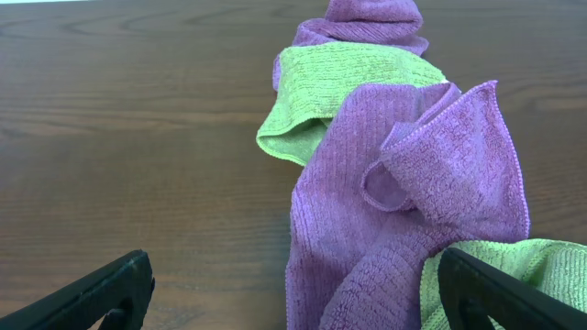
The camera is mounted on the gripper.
Operator: Looking at this photo, what's the depth of the surface at (226, 115)?
Robot: Roughly 31.9 cm
Operator: Camera-wise, the green cloth seen at (339, 87) or the surface at (472, 139), which is closer?
Robot: The surface at (472, 139)
Operator: What's the distance to the surface at (86, 104) from the camera position?
Robot: Roughly 33.6 cm
Operator: Give me the range from the camera to the surface at (39, 144).
Robot: Roughly 29.7 cm
Operator: how far away is the surface at (90, 259) from the camera in this shot
Robot: Roughly 22.1 cm
Operator: The surface at (260, 112) — depth?
Robot: Roughly 32.2 cm
Operator: How far is the surface at (198, 129) from me, looking through this camera?
Robot: Roughly 30.6 cm
